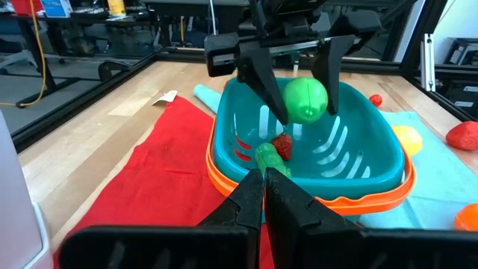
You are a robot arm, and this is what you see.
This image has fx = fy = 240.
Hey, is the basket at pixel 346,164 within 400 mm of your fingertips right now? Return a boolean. true
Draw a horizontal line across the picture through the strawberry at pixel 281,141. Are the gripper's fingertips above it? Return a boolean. false
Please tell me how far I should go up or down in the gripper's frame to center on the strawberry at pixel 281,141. down by 63 mm
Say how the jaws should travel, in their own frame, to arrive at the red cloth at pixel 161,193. left by 100 mm, then down by 96 mm, then forward by 136 mm
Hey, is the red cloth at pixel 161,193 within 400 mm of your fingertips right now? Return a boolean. true
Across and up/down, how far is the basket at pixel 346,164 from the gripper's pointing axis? right by 115 mm, then down by 73 mm
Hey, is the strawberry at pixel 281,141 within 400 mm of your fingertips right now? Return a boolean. true
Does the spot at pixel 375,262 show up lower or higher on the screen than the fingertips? lower
